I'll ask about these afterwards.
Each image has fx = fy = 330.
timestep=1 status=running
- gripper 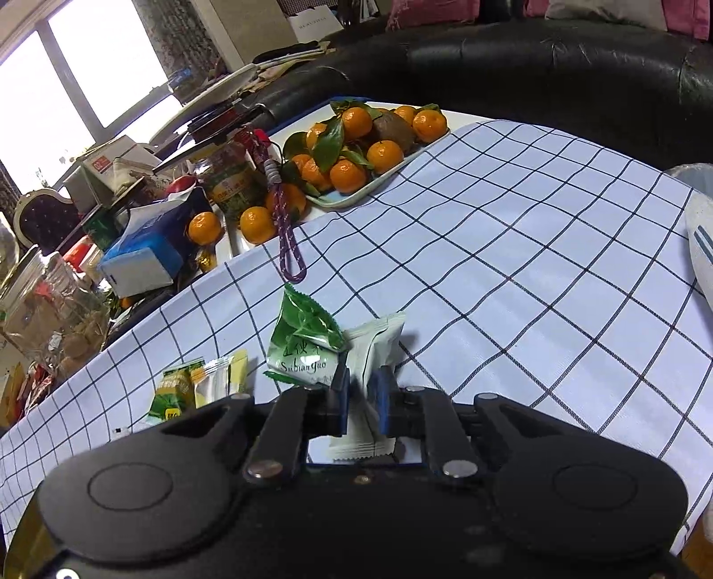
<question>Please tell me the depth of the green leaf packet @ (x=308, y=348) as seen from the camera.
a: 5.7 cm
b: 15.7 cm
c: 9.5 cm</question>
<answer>b: 15.7 cm</answer>
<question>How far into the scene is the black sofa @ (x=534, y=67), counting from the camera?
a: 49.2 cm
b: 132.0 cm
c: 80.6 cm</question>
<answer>a: 49.2 cm</answer>
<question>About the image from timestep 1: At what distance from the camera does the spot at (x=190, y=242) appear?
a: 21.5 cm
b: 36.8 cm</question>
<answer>b: 36.8 cm</answer>
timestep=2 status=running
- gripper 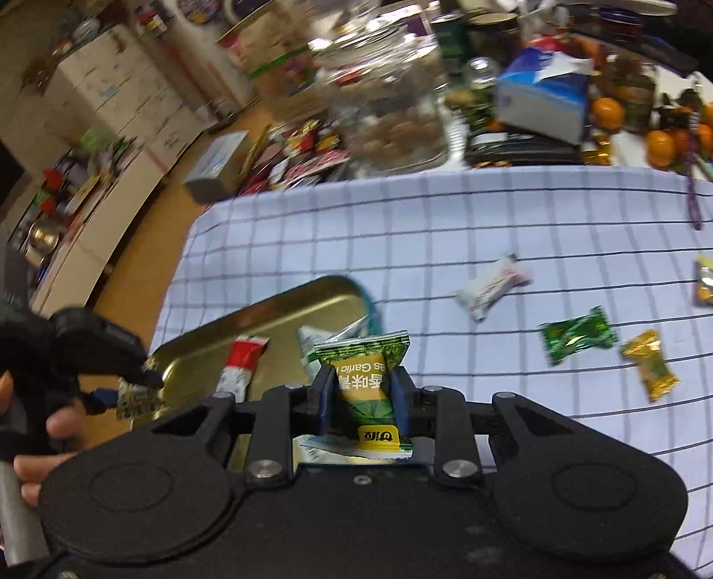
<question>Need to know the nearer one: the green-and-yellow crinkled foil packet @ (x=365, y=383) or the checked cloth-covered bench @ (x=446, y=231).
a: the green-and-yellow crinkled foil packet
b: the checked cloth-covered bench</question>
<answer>a: the green-and-yellow crinkled foil packet</answer>
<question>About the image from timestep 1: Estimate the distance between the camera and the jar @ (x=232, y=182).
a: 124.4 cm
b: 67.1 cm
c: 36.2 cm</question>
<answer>c: 36.2 cm</answer>
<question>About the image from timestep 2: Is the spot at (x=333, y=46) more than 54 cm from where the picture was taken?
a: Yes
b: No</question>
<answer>b: No</answer>
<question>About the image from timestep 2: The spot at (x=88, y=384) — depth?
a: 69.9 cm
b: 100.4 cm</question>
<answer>b: 100.4 cm</answer>
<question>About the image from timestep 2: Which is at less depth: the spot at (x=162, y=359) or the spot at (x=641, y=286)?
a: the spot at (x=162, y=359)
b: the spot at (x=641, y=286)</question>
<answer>b: the spot at (x=641, y=286)</answer>
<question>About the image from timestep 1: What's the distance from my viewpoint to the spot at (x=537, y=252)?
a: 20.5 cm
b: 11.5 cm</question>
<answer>a: 20.5 cm</answer>
